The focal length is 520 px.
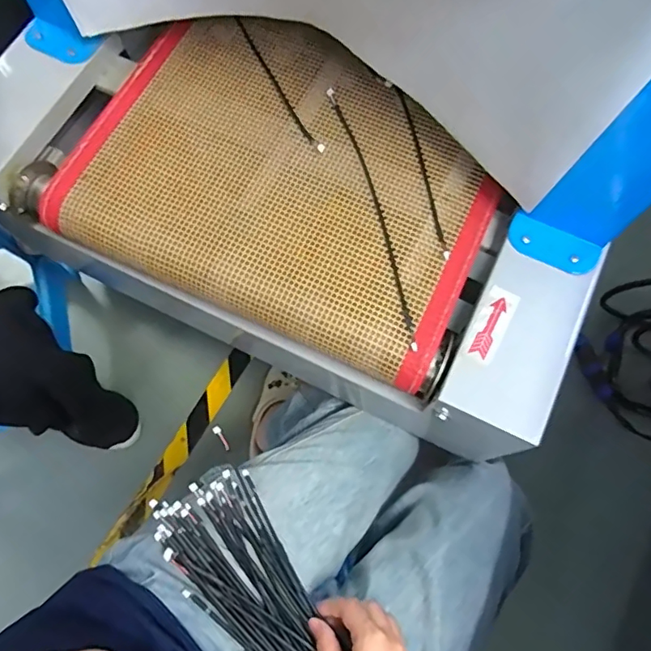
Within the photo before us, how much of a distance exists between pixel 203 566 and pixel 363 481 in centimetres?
17.9

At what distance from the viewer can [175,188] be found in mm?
506

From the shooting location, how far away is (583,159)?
380mm

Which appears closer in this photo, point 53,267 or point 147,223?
point 147,223

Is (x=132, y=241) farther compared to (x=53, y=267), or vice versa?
(x=53, y=267)

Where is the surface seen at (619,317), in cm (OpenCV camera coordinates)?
(58.4, -1.5, 103.3)

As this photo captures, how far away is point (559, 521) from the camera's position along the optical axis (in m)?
1.004

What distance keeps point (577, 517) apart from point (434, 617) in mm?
671

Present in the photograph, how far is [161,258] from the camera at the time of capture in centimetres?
49.5

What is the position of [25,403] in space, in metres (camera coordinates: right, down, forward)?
(-0.338, 0.088, 0.587)

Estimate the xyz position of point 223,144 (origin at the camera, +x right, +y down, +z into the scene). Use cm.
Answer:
(-10.1, -17.8, 51.2)

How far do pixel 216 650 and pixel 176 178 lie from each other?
0.419 m

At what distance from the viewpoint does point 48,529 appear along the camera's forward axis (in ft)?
3.475

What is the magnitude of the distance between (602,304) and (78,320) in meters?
1.029

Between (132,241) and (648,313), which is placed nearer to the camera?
(132,241)

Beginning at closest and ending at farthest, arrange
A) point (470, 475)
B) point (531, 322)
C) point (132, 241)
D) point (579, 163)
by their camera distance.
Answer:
point (579, 163) < point (531, 322) < point (132, 241) < point (470, 475)

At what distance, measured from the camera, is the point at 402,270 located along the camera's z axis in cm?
46.8

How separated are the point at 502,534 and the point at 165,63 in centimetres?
58.5

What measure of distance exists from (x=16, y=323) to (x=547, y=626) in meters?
0.993

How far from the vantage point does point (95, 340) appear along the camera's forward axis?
106.1cm

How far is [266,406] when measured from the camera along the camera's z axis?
954 millimetres

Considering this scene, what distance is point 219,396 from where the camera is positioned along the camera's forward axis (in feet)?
3.347

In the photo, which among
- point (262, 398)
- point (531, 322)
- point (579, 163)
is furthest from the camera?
point (262, 398)
